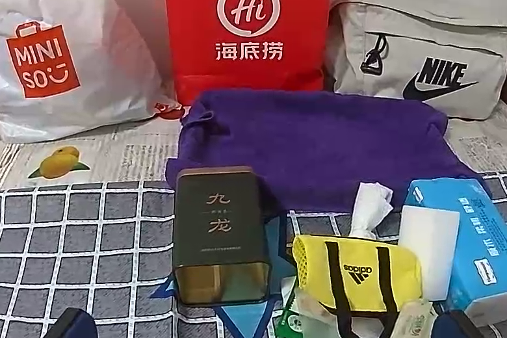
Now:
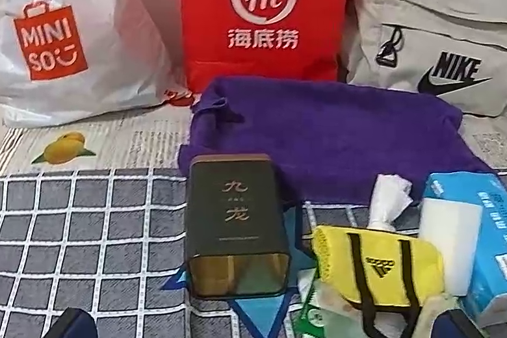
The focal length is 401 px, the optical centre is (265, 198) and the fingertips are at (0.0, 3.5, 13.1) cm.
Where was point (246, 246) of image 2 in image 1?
[229, 256]
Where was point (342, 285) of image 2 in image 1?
[318, 292]
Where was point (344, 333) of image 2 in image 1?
out of view
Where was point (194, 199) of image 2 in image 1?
[180, 212]
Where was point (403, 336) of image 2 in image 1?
out of view
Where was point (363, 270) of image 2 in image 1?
[341, 277]
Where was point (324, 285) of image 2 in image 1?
[302, 293]
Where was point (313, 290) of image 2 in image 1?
[293, 297]
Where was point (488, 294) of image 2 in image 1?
[466, 298]
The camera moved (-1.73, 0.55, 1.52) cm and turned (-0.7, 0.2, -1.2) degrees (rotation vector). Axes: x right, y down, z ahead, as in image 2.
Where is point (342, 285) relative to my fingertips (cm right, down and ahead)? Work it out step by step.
Same point in image 1: (318, 292)
Lens distortion: small
Corrected for the turn = (318, 292) rotated by (0.7, -0.2, 1.2) degrees = (315, 288)
Parallax in x = 315 - 342 = -27 px
Pixels from centre = 315 - 265 = 50 px
Depth = (focal length · move right - pixels from centre · move ahead) / parallax = (401 · (-1.73) - 50 · 1.52) / (-27) = (-693.73 - 76) / (-27) = -769.73 / (-27) = 28.5 cm
Right of the camera ≈ 5.6 cm
Down from the camera ≈ 6.4 cm
From the fingertips = (right, down, depth) - fingertips = (5.6, 6.4, 28.5) - (0.0, 3.5, 13.1) = (5.6, 2.9, 15.4) cm
Would the fingertips close on that exact spot? no
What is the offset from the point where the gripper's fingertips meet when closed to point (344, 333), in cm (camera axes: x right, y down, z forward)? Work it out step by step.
Same point in image 1: out of view, so can't triangulate
Depth by eye ≈ 27.2 cm
Right of the camera ≈ 5.7 cm
Down from the camera ≈ 9.7 cm
From the fingertips = (right, down, depth) - fingertips = (5.7, 9.7, 27.2) - (0.0, 3.5, 13.1) = (5.7, 6.2, 14.1) cm
Would the fingertips close on that exact spot? no
